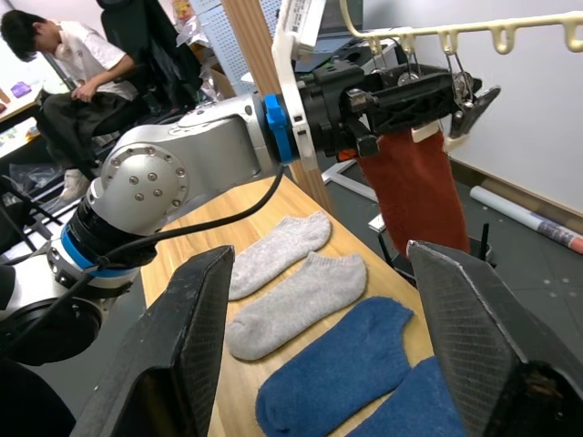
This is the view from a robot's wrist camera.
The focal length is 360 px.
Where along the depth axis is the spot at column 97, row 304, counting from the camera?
256 millimeters.

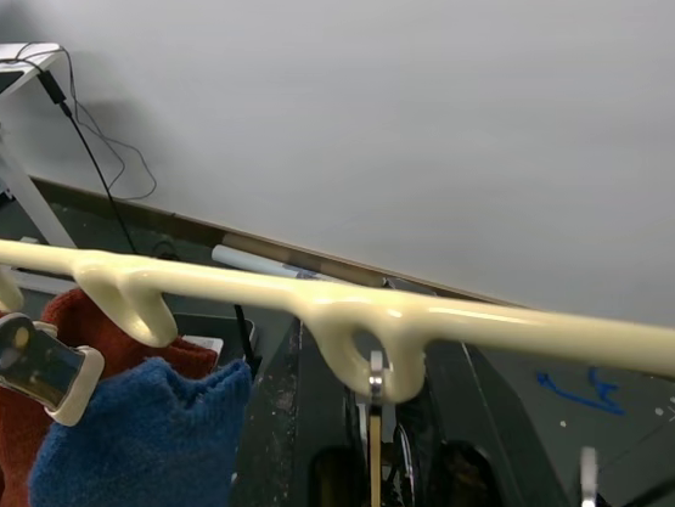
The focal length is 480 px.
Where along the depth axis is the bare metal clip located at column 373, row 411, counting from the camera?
72 millimeters.

